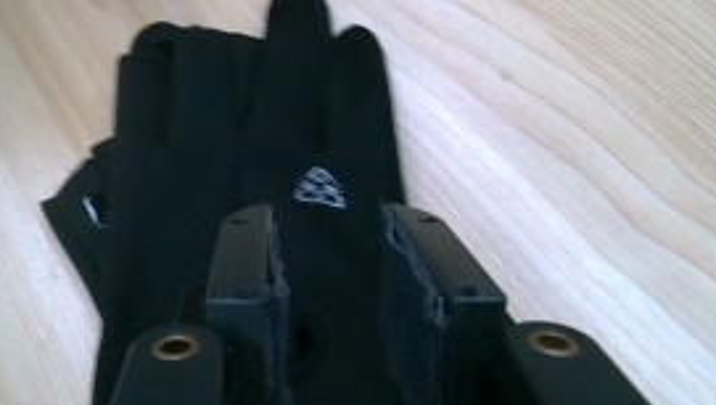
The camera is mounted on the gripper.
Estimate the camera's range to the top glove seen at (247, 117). 0.21 m.
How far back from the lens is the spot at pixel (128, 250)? 0.19 m.
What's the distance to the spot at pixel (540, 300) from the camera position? 0.20 m.
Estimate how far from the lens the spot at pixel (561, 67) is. 0.23 m.
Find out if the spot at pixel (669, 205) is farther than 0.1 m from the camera Yes.
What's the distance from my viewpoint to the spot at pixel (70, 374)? 0.18 m.
